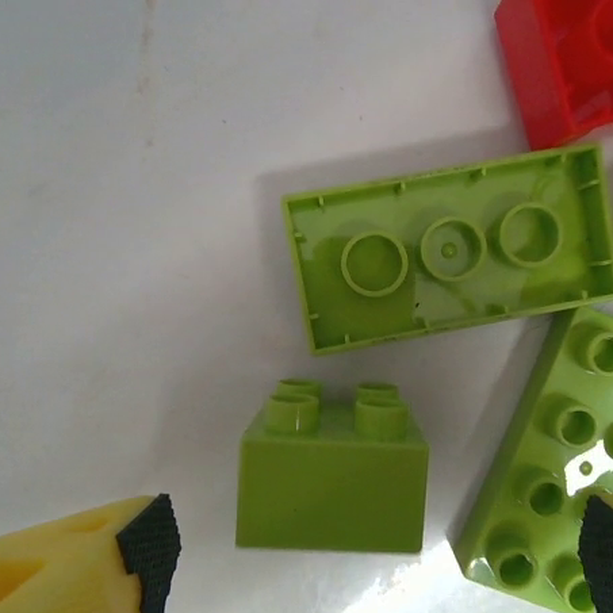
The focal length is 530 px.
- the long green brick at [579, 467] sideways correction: right: 1.7 in
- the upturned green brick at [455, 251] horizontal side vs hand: right
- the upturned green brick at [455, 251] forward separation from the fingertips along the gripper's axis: 1.3 in
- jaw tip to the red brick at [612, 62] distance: 3.6 in
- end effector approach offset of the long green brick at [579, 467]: 0.7 in
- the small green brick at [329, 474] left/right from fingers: left: 0.3 in
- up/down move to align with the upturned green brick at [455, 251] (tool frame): up: 1.5 in
